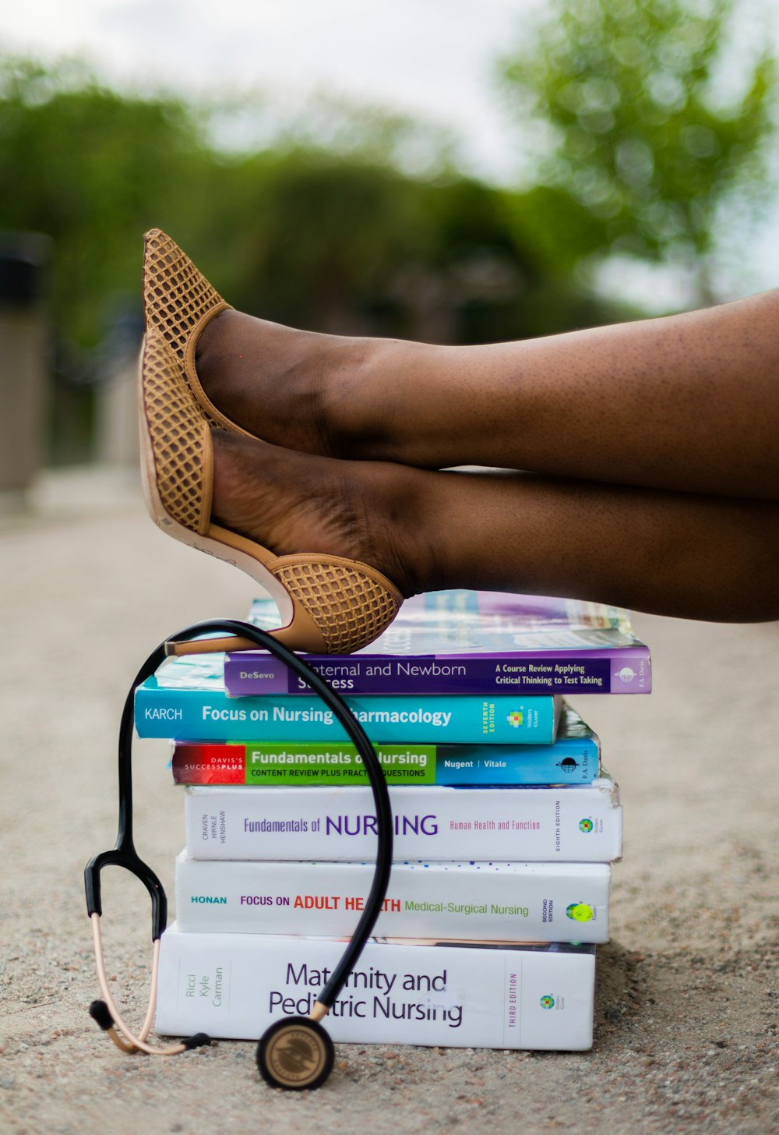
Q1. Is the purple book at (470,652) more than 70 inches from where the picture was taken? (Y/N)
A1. N.

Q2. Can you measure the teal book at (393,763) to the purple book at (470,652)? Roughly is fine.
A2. About 3 inches.

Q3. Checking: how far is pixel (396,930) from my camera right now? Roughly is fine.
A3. About 41 inches.

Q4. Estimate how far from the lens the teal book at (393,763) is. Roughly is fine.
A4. About 41 inches.

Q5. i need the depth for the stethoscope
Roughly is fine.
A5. About 39 inches.

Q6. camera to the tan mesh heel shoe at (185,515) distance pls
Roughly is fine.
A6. About 41 inches.

